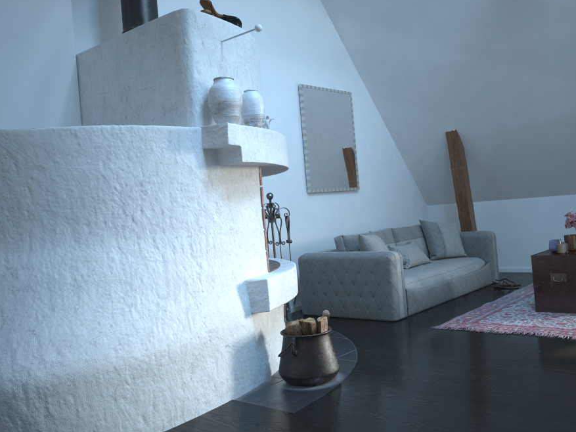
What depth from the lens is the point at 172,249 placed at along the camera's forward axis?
322cm

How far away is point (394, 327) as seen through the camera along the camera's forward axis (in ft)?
16.1

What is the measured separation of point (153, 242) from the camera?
3.17m

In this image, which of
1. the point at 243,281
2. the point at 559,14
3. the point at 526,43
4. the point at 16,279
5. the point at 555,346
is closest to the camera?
the point at 16,279

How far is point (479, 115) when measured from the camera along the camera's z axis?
685 cm

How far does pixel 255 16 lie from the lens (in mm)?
5869

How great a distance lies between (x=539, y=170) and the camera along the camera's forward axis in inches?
277

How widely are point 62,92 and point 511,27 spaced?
4408 mm

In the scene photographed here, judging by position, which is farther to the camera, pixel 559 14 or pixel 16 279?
pixel 559 14

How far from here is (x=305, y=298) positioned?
5.76 metres

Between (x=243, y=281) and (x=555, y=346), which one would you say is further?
(x=555, y=346)

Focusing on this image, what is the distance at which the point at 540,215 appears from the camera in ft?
24.1

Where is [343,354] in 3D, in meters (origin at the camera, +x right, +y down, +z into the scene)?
(0.40, 1.00, 4.19)

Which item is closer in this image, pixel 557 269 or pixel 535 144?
pixel 557 269

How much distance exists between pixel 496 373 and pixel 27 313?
8.53 feet

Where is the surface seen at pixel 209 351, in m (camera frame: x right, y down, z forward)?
(-0.43, 0.75, 3.26)

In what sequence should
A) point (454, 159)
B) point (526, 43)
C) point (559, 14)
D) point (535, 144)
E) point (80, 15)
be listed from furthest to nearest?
point (454, 159) → point (535, 144) → point (526, 43) → point (559, 14) → point (80, 15)

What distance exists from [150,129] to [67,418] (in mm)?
1513

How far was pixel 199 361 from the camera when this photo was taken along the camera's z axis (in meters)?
3.19

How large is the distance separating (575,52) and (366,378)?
4.21 m

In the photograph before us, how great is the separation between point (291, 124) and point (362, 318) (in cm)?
220

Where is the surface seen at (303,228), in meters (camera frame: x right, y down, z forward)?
(0.17, 0.13, 6.26)

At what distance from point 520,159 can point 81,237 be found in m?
5.66
